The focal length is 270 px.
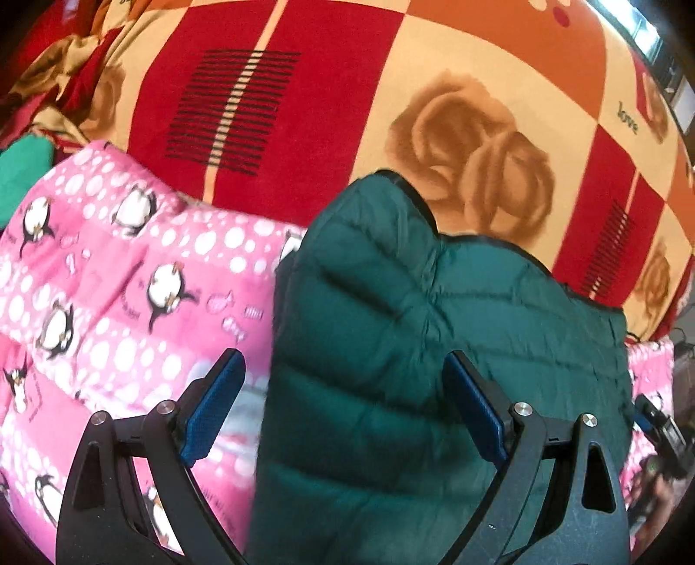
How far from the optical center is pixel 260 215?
0.789ft

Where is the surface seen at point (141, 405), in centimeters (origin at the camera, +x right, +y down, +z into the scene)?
(-12.4, 7.3, 11.8)

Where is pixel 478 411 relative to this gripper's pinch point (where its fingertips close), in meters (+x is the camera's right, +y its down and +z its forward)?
(0.046, 0.008, -0.054)

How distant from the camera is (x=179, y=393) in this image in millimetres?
131

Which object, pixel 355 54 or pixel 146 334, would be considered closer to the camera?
pixel 146 334

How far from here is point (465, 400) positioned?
87mm

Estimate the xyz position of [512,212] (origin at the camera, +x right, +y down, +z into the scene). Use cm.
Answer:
(17.1, -7.4, 22.8)

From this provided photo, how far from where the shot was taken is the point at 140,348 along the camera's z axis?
13.8 centimetres

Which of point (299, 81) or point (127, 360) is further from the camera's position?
point (299, 81)

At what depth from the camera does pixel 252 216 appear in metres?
0.228

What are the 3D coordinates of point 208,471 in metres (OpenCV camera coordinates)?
(-0.079, 0.108, 0.113)

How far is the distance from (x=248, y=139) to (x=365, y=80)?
12.1cm

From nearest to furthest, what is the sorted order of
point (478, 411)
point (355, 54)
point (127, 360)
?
point (478, 411), point (127, 360), point (355, 54)

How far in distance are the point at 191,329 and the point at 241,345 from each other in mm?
38

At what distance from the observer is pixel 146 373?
13.0cm

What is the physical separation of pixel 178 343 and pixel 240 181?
15.8 centimetres

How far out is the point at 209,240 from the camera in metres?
0.198

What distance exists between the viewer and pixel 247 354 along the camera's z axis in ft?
0.530

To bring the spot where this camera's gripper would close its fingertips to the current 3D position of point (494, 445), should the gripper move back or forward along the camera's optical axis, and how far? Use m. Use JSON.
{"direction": "back", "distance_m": 0.069}

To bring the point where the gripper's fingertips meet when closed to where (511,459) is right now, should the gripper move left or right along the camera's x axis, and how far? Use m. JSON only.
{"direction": "right", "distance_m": 0.043}

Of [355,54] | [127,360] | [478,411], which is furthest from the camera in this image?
[355,54]

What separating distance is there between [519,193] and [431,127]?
0.369 feet

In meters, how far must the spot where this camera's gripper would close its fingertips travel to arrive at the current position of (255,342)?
0.070

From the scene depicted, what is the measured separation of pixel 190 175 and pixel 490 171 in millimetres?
297

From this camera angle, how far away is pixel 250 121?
0.206 m

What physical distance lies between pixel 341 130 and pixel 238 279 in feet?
0.507
